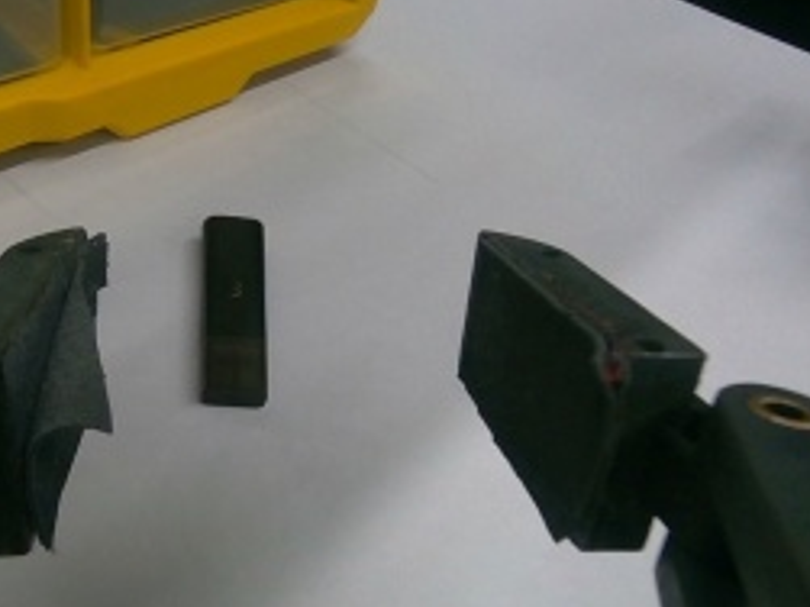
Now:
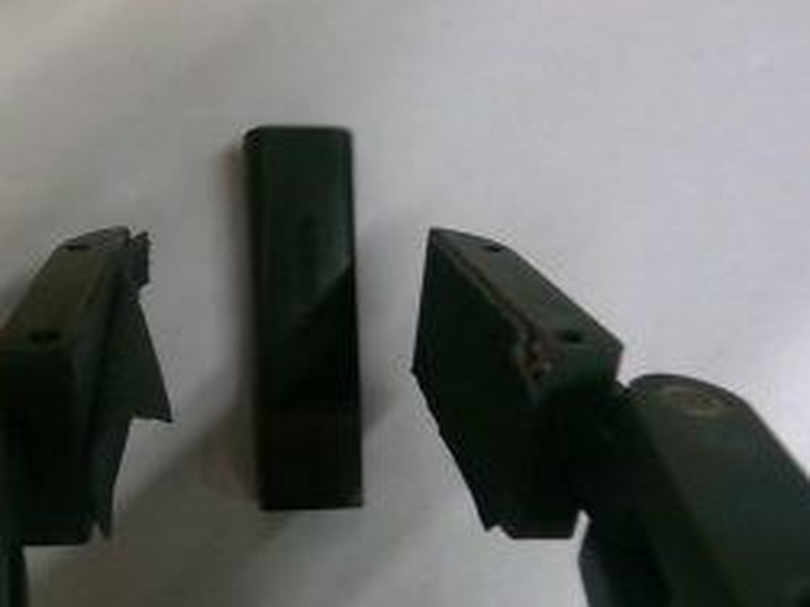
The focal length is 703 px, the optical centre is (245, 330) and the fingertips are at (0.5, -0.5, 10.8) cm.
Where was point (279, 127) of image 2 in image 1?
[223, 220]
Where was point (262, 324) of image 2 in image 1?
[209, 341]
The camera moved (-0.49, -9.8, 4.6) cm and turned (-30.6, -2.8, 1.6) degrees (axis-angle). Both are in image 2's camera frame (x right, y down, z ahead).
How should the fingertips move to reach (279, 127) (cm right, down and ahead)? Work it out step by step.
Same point in image 1: (223, 220)
Lens distortion: small
With the camera's turn undone = (223, 220) rotated by (30.6, 2.8, -1.6) degrees = (247, -249)
Disparity in y = -249 − 127 = -376 px
Pixels from centre = -249 − 330 = -579 px
Depth = (focal length × move down − pixels from centre × move ahead) ÷ disparity = (703 × (-9.8) − (-579) × 4.6) ÷ (-376) = (-6889.4 − (-2663.4)) ÷ (-376) = -4226 ÷ (-376) = 11.2 cm
Right of the camera = (x − centre x) × depth ÷ focal length = (279 − 245) × 11.2 ÷ 703 = 0.5 cm
Down from the camera = (y − centre y) × depth ÷ focal length = (127 − 330) × 11.2 ÷ 703 = -3.2 cm
Offset = (right, down, depth) − fingertips = (0.5, -3.2, 11.2) − (0.5, -0.5, 10.8) = (0.0, -2.7, 0.4) cm
If I closed now, would that point be between the fingertips? no
